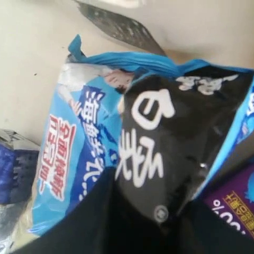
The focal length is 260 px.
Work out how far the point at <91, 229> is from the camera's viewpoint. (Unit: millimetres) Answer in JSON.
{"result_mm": 75}
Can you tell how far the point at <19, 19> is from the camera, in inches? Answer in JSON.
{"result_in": 9.9}
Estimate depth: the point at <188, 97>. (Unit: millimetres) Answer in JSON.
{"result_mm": 81}
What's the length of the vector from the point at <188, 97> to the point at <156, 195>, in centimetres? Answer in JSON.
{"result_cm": 3.2}
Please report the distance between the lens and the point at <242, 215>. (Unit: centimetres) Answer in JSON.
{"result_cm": 12.3}
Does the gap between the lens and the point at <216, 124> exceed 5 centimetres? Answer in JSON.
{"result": true}
